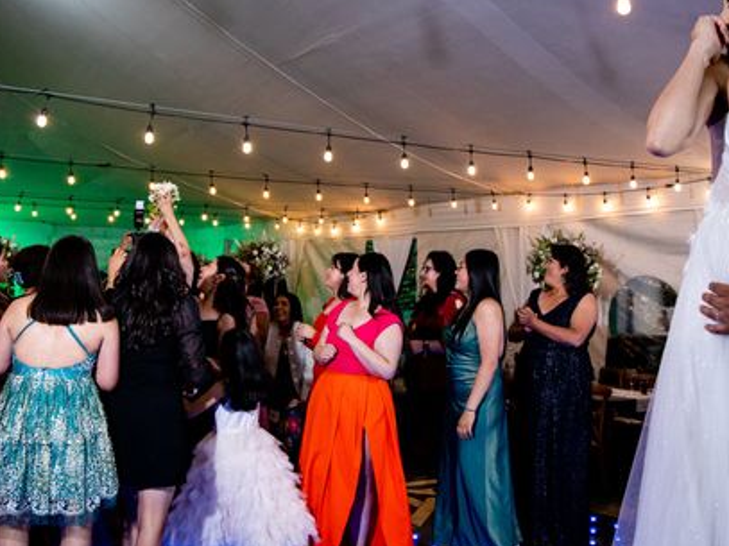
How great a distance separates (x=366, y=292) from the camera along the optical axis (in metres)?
3.87

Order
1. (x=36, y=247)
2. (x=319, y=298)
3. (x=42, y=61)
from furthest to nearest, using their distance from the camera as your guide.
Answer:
(x=319, y=298), (x=42, y=61), (x=36, y=247)

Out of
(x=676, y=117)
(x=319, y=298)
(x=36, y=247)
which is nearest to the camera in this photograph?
(x=676, y=117)

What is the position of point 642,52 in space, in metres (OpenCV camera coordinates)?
(2.04, -1.62, 5.67)

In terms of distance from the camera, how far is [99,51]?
749 cm

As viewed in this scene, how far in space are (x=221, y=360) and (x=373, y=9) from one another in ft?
10.8

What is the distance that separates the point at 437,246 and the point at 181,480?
907 cm

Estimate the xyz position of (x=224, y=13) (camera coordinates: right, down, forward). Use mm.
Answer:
(-1157, -2151, 6355)

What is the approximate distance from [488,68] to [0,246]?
13.6 ft

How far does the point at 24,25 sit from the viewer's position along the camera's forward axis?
7.68m

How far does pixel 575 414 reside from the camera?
4.44 meters

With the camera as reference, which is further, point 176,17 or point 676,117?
point 176,17

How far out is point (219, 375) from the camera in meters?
3.96

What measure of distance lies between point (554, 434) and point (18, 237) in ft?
42.4

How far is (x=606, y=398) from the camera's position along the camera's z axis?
251 inches

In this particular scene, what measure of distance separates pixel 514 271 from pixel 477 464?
6.89 m

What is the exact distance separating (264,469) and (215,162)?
7627 mm

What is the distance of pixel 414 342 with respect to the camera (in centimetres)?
708

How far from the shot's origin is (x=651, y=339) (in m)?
9.21

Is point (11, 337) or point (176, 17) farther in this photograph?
point (176, 17)

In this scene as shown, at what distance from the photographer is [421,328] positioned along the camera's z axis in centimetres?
710

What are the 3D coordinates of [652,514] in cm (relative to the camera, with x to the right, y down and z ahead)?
(48, 40, 135)

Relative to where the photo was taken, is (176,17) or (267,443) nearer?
(267,443)
